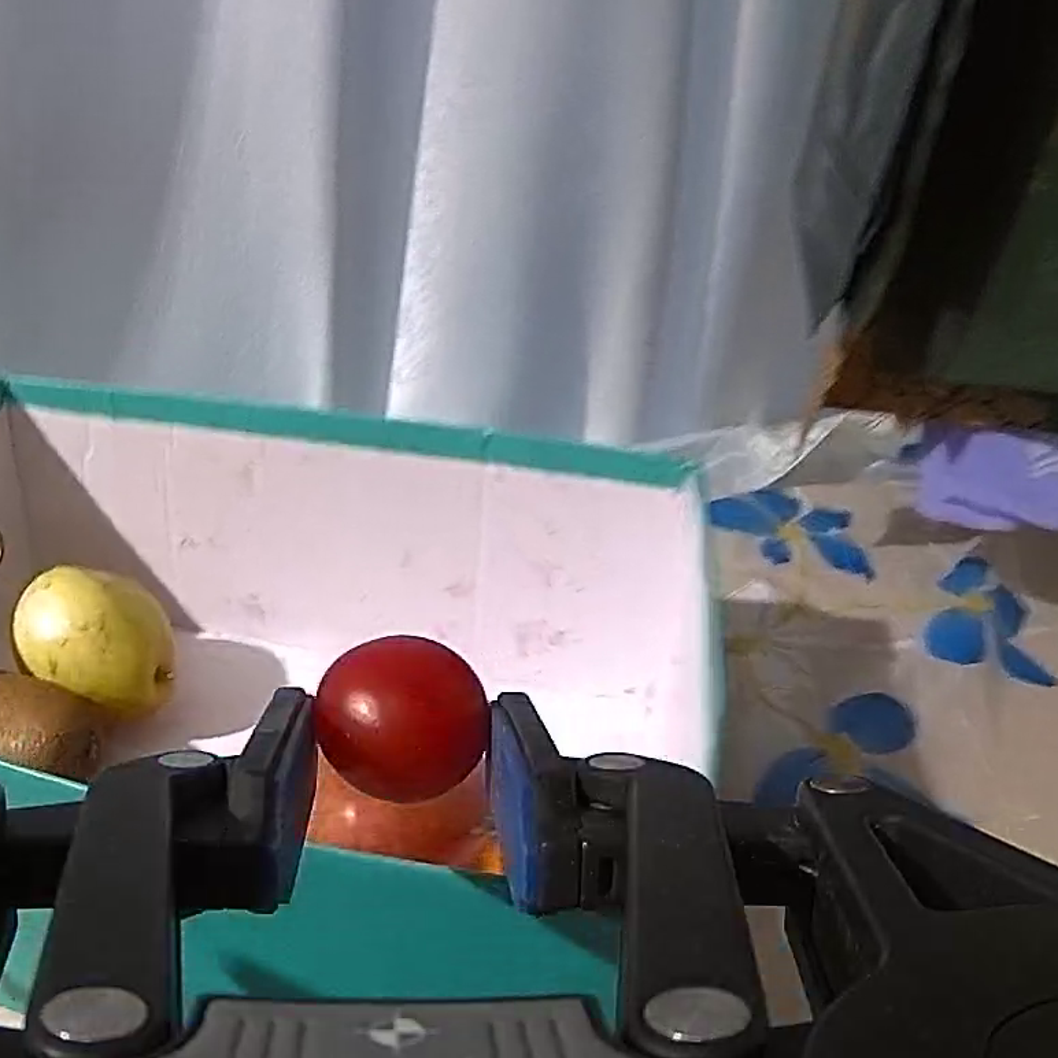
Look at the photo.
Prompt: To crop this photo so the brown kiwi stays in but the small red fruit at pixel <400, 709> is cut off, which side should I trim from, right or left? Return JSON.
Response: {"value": "right"}

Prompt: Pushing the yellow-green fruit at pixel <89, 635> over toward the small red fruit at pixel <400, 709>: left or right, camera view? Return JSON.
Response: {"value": "right"}

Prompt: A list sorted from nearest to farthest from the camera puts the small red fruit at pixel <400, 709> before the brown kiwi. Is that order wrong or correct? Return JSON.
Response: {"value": "correct"}

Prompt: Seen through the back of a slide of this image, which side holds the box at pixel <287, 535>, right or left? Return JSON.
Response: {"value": "right"}

